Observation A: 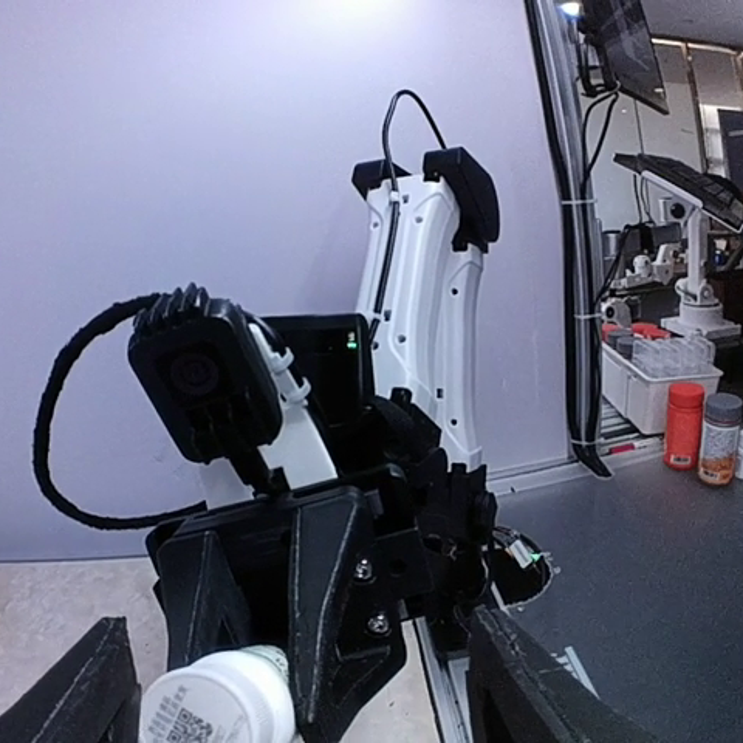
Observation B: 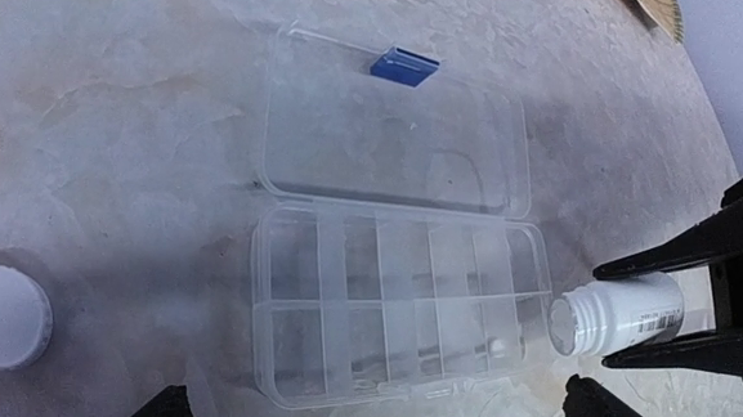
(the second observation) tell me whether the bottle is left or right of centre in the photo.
right
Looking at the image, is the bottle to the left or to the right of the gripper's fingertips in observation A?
left
